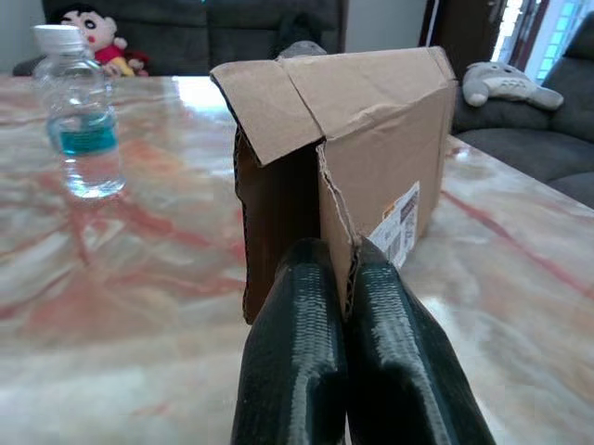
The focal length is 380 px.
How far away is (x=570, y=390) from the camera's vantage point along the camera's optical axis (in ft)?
0.676

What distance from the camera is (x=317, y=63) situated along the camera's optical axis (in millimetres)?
131

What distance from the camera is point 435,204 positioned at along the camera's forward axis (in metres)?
0.332

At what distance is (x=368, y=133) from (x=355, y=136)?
0.049 ft

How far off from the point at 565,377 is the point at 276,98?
227 millimetres

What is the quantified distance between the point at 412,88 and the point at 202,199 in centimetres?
22.7

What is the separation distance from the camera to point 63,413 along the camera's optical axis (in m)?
0.177

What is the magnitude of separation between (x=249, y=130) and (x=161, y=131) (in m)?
0.477

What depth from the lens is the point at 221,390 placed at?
192 millimetres

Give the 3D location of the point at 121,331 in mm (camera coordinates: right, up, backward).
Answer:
(-106, -65, -222)

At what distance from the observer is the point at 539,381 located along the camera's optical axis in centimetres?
21.0

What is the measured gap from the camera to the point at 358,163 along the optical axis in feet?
0.460

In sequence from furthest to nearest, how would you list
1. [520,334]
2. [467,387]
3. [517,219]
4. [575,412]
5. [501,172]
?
[501,172]
[517,219]
[520,334]
[575,412]
[467,387]

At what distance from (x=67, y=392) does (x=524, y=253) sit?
336 mm

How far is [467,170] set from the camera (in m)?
0.471

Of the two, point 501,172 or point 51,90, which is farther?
point 501,172

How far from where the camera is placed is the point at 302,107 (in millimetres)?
111

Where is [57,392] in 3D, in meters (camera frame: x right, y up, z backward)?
(-0.120, -0.085, -0.186)

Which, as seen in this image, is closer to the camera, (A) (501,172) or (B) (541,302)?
(B) (541,302)

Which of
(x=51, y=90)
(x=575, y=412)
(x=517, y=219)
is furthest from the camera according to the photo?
(x=517, y=219)

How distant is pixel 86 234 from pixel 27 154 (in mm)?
205

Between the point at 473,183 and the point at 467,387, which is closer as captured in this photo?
the point at 467,387

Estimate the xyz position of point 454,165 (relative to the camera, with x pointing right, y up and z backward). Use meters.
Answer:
(0.196, 0.071, -0.481)
